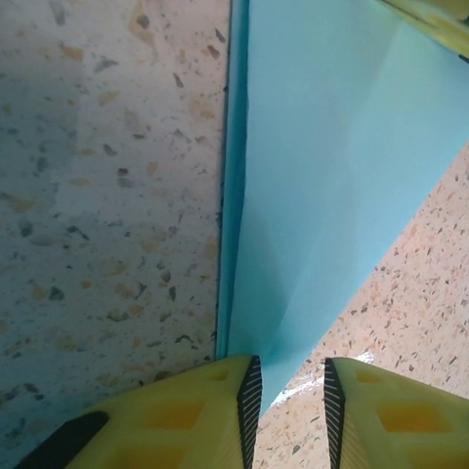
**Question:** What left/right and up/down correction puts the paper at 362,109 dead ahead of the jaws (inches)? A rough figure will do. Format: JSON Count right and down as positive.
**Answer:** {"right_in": 1, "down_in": -2}

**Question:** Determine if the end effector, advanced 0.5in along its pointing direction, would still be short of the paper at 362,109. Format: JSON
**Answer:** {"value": true}

